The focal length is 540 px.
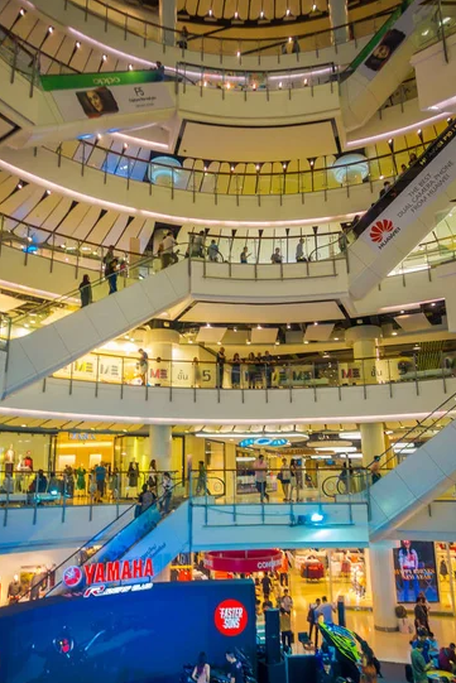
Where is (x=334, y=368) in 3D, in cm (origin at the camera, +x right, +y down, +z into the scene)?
(388, 97, 1974)

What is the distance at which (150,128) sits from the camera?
23348mm

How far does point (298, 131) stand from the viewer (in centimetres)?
2330

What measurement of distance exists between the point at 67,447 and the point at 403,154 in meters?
18.4

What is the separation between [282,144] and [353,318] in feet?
27.6

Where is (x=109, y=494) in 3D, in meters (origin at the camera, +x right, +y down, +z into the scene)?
(-3.52, 4.53, 15.87)

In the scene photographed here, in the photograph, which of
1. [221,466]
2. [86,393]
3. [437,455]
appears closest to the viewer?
[437,455]

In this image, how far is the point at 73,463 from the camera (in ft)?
75.5

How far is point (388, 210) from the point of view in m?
17.3

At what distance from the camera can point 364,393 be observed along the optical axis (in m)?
19.2

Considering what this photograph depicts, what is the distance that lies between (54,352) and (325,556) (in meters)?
18.7

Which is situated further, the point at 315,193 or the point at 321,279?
the point at 315,193

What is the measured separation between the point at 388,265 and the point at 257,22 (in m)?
19.2

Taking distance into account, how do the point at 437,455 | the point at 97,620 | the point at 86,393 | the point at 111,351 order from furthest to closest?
the point at 111,351 > the point at 86,393 > the point at 437,455 > the point at 97,620

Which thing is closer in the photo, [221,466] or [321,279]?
[321,279]

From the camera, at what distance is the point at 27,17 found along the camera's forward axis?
22286mm

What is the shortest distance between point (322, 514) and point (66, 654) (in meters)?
8.09

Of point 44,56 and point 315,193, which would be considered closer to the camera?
point 44,56

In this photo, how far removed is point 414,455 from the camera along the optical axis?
14325 millimetres

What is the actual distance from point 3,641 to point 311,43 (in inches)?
1155

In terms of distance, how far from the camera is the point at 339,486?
51.8ft

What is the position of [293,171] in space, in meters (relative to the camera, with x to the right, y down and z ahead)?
(3.11, -8.07, 25.80)

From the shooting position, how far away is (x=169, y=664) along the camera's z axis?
11804mm
